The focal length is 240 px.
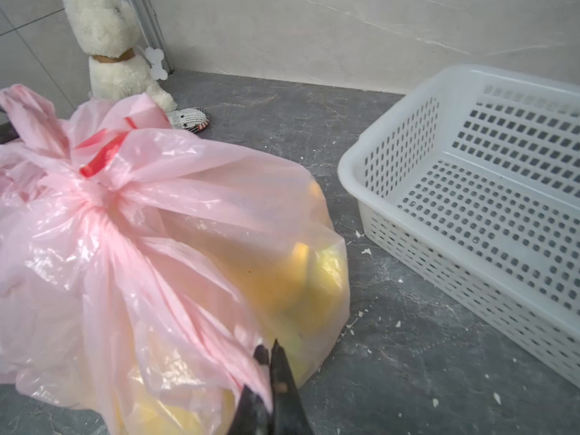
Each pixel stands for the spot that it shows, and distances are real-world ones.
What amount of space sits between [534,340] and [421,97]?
9.43 inches

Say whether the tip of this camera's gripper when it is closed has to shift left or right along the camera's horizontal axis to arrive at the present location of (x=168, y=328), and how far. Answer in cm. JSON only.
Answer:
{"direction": "left", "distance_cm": 3.8}

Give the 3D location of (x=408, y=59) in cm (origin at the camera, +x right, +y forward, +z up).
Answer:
(22.0, 47.3, 27.5)

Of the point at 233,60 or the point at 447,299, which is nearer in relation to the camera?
the point at 447,299

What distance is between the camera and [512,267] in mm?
278

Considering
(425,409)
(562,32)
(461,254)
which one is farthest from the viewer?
(562,32)

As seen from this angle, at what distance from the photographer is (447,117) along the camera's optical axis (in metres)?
0.347

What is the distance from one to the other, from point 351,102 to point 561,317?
42.3 cm

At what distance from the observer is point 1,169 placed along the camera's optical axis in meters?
0.103

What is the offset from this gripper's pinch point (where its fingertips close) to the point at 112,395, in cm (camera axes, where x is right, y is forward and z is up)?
(-7.8, 1.4, -2.8)

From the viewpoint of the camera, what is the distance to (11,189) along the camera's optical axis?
10.0cm

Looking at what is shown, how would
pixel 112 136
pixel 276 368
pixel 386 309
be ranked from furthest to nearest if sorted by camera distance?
1. pixel 386 309
2. pixel 112 136
3. pixel 276 368

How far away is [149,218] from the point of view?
0.340 ft

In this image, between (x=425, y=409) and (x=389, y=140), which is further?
(x=389, y=140)

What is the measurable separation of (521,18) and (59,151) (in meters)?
0.587

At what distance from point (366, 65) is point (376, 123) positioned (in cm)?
31.4

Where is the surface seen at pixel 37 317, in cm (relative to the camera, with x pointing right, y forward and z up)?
(-11.7, 10.5, -4.3)

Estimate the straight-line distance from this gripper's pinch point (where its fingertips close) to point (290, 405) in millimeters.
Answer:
32

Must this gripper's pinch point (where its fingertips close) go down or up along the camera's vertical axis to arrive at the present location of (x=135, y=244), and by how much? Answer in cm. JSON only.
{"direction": "up", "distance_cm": 4.1}

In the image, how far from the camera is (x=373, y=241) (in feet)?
1.013

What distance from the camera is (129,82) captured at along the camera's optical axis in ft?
1.475

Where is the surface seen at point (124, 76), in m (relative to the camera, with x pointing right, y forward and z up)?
(-0.315, 0.440, 0.249)

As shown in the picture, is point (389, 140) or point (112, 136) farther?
point (389, 140)

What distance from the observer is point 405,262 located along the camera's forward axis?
10.88 inches

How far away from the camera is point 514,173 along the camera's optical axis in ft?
1.102

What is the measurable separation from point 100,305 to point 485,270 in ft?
0.721

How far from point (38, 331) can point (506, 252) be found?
1.326 feet
